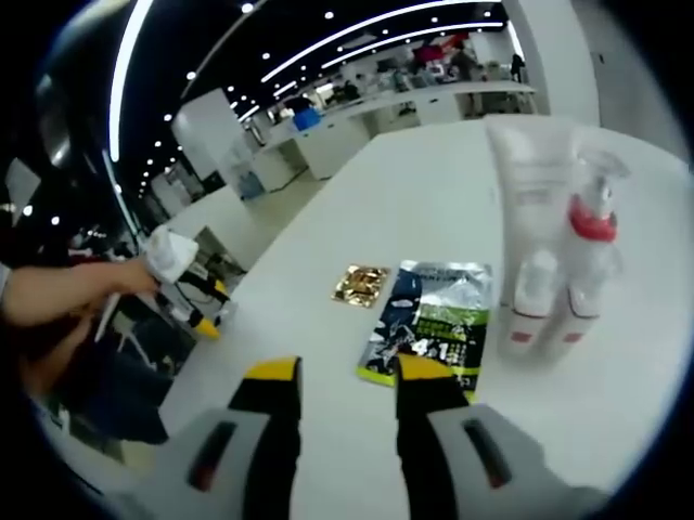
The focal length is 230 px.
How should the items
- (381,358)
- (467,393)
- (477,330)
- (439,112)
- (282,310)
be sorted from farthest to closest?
(439,112) → (282,310) → (381,358) → (477,330) → (467,393)

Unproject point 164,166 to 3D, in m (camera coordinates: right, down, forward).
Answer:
(-4.121, -2.042, 3.521)

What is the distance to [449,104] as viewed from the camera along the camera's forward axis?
5.024ft

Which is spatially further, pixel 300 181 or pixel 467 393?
pixel 300 181

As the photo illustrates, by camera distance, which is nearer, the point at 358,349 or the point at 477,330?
the point at 477,330

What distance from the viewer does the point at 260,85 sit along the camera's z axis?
13.028 feet

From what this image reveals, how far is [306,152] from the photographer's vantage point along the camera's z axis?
104.40 inches

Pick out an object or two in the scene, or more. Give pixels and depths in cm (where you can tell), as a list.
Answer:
- green-and-blue packet [426, 322]: 21.7 cm
- red collar [591, 233]
- tall white tube [532, 179]: 8.7 cm
- gold packet [362, 284]: 30.0 cm

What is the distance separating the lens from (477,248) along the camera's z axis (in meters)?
0.261

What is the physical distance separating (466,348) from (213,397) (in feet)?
1.108

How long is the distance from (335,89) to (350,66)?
0.727 meters

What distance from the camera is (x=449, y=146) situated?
0.526 m

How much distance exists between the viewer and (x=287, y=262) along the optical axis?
0.414m

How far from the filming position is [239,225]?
5.946 feet

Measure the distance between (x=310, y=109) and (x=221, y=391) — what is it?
2990mm

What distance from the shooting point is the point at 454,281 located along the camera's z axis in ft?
0.790

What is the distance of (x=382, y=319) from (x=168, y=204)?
558.0 cm

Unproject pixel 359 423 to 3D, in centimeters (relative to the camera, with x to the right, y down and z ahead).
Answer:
(1.0, 15.4, 17.0)
